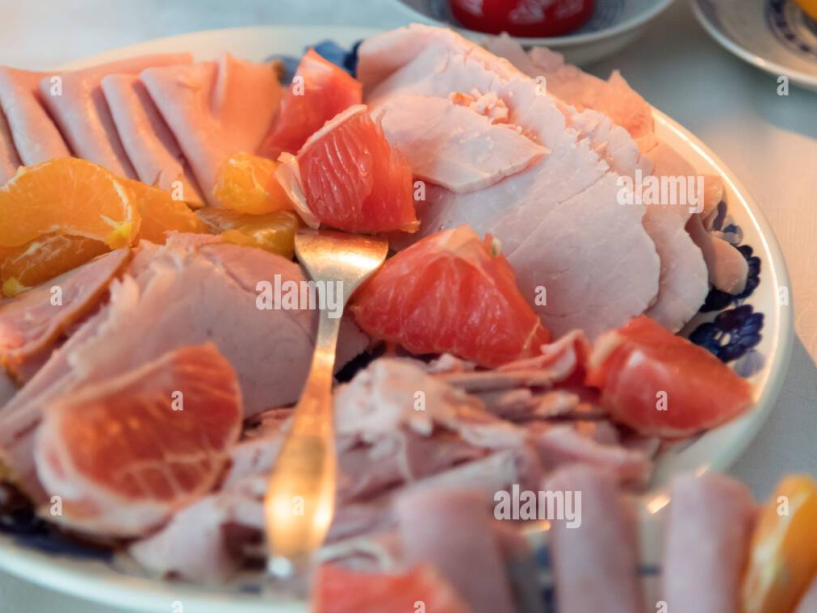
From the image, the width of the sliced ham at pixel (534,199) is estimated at 8.7 cm.
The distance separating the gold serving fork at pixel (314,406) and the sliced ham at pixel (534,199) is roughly 14.5 cm.
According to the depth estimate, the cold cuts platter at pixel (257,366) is 52.5 cm from the camera.
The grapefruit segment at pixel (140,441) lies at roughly 45.6 cm from the camera.
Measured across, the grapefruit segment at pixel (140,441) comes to 4.6 cm.
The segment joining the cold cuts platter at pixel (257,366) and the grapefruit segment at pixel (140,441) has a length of 8.1 cm.
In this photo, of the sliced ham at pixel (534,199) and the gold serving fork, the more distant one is the sliced ham.
